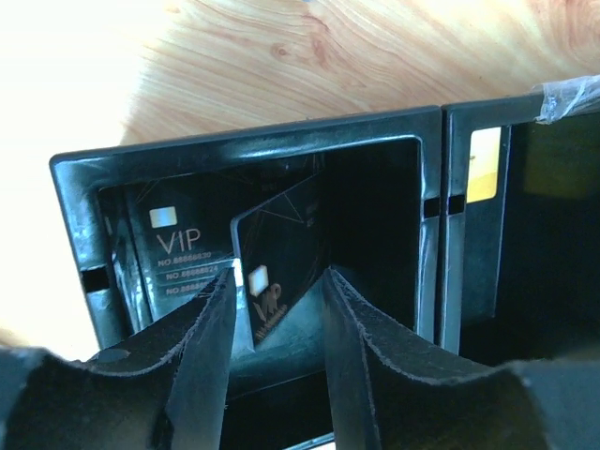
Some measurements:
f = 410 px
**Question:** Range to the spot at pixel <562, 272>? Answer in millimeters. No need to be exact. Return JSON.
**Answer:** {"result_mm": 234}

**Question:** Give me the depth of the spot at pixel <576, 56>. Answer in millimeters. No need to be exact. Return JSON.
**Answer:** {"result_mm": 253}

**Question:** Is it the case that the spot at pixel <428, 256> is closer to the camera than the spot at pixel <235, 196>? Return JSON.
**Answer:** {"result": true}

**Question:** Compute the depth of the spot at pixel <529, 321> in camera coordinates. Answer in millimeters. No need to be exact. Return JSON.
**Answer:** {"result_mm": 260}

**Question:** What depth would a depth sensor at the camera report for the spot at pixel <347, 106>? Answer in millimeters. No need to be exact. Return JSON.
**Answer:** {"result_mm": 208}

**Question:** From the spot at pixel <22, 63>, how far is the spot at pixel <529, 321>? Answer in millimeters. No need to be exact. Return JSON.
**Answer:** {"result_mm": 302}

